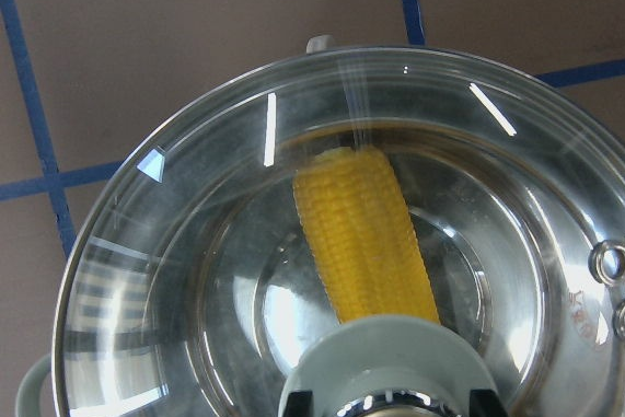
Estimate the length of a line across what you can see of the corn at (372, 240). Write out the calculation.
Physical span ≈ 5.0 cm
Edges: (314, 258), (414, 228)
Span in the image = √((414 − 314)² + (258 − 228)²) = 104 px
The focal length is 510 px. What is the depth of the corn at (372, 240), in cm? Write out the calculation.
Distance from the camera = focal length × physical span ÷ span in the image = 510 × 5.0 ÷ 104 = 24.5 cm
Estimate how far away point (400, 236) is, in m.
0.236
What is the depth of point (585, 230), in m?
0.207
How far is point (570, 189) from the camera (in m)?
0.200
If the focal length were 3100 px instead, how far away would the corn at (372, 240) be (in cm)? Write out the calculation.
Distance from the camera = focal length × physical span ÷ span in the image = 3100 × 5.0 ÷ 104 = 149.0 cm
